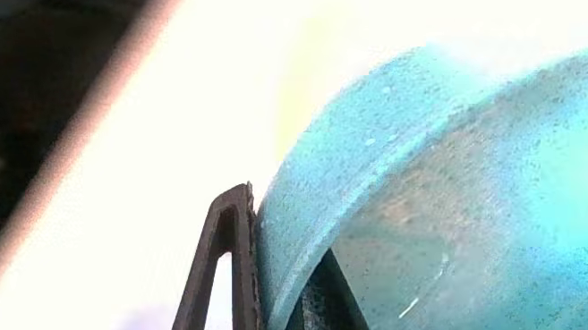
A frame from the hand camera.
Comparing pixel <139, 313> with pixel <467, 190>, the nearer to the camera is pixel <467, 190>.
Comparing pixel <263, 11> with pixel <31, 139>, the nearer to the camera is pixel <31, 139>.
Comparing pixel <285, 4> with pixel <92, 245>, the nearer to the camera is pixel <92, 245>.
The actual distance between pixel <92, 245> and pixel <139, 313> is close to 4.4 centimeters.
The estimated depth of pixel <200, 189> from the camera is 30.6 centimeters.
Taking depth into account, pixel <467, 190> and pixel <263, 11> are 19.8 centimeters apart.
